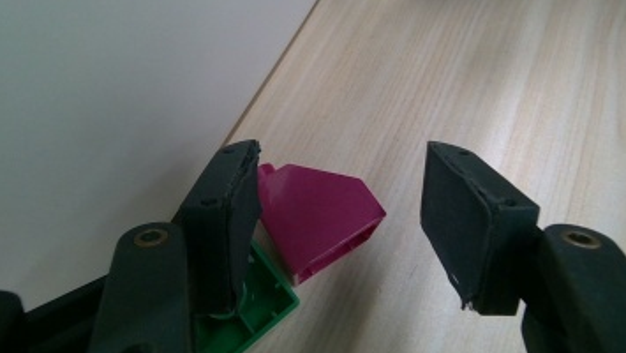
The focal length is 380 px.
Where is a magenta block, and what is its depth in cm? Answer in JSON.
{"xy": [316, 216], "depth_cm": 10.9}
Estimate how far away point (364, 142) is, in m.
0.154
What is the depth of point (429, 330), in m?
0.125
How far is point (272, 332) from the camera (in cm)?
12.5
